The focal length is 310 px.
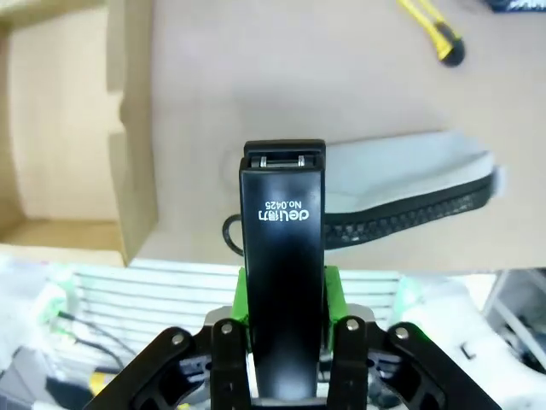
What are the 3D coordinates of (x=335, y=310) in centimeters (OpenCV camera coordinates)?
(2.3, 3.7, 11.1)

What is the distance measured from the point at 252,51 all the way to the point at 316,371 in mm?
246

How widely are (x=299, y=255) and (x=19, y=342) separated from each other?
55.5 centimetres

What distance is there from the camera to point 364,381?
77 millimetres

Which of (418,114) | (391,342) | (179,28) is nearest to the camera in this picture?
(391,342)

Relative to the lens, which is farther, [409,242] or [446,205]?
[409,242]

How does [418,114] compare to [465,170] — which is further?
[418,114]

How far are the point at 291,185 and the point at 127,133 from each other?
6.39 inches

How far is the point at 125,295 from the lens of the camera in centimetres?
50.1

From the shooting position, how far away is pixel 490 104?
0.266 metres

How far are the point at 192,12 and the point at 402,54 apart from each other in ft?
0.643

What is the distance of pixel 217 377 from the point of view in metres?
0.081

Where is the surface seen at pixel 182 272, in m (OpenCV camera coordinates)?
(-0.146, 0.098, 0.486)

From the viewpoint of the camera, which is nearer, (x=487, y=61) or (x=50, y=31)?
(x=50, y=31)

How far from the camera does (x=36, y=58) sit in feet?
0.750

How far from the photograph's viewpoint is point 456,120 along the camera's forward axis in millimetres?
273

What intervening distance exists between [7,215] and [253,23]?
0.326 metres

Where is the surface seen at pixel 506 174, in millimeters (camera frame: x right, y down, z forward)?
(278, -44, 297)

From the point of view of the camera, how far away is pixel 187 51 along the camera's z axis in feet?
0.800

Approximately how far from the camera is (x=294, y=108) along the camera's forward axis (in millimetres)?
267

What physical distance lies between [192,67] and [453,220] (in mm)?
317

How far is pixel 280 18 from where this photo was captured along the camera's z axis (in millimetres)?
237

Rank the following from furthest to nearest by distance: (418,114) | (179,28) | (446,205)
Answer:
(418,114) → (179,28) → (446,205)
